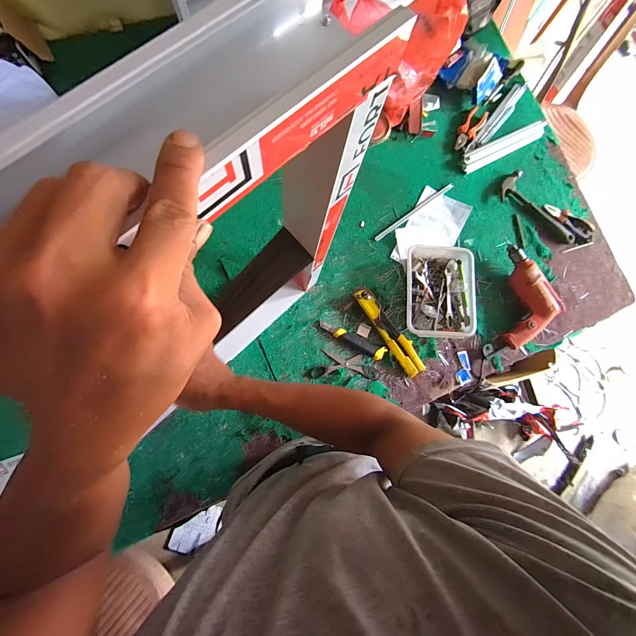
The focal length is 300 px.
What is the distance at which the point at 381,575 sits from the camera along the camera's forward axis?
7.27 inches

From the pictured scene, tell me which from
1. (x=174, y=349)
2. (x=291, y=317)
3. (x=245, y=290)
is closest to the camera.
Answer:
(x=174, y=349)

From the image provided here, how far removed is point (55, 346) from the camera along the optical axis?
0.349ft

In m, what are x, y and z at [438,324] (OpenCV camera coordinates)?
(0.296, 0.016, 0.741)

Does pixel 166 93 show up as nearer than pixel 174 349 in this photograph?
No

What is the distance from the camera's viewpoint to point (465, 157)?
821 millimetres

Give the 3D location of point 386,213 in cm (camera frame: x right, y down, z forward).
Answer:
(18.2, -27.6, 79.8)

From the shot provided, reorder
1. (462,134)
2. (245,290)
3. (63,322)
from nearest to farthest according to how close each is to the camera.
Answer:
(63,322), (245,290), (462,134)

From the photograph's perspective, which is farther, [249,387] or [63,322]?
[249,387]

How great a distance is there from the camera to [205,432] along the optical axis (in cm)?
67.7

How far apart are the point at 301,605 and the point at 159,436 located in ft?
1.938

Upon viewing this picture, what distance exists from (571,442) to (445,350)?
1.233 meters

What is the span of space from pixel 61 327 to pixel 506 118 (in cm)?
114.4

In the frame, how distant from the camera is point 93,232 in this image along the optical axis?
115mm

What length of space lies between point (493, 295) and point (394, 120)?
1.822 ft

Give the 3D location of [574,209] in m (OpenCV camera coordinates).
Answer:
(0.727, -0.308, 0.855)

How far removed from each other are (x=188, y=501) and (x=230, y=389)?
40.6 cm

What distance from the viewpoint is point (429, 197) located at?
814mm

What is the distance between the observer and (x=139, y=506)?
0.628m

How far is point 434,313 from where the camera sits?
721 mm

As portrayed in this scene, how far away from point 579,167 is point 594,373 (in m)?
1.037

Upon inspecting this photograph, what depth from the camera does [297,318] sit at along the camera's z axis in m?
0.734

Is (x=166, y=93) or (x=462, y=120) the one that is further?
(x=462, y=120)
